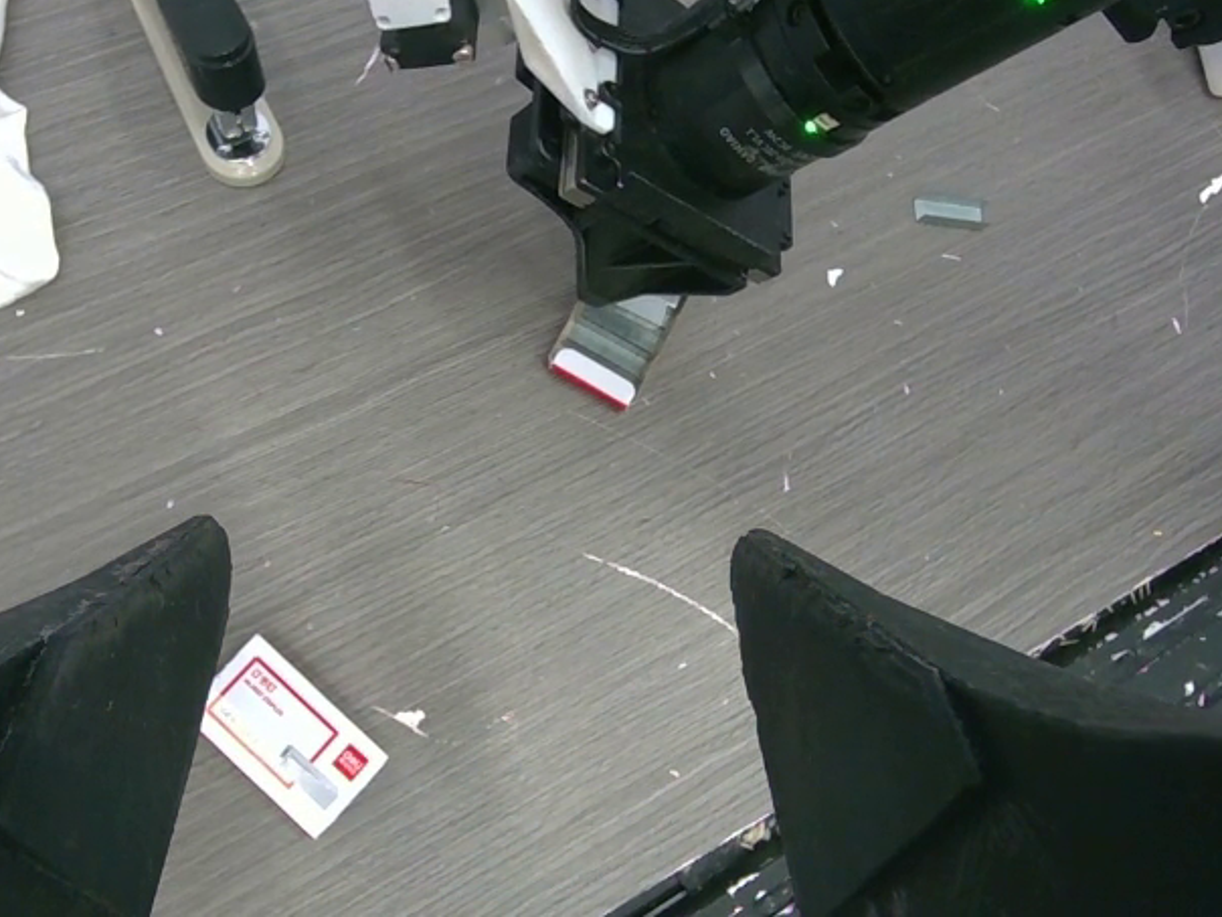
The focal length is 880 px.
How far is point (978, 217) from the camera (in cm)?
43.2
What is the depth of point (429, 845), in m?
0.33
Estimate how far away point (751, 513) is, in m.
0.38
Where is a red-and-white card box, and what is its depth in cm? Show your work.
Location: (278, 729)
Edges: (249, 775), (322, 697)
Size in pixels = √((322 − 249)² + (775 − 697)²) = 107 px
Physical size ≈ 3.7 cm
Distance from the camera = focal length × physical size / size in pixels = 880 × 3.7 / 107 = 30.4 cm
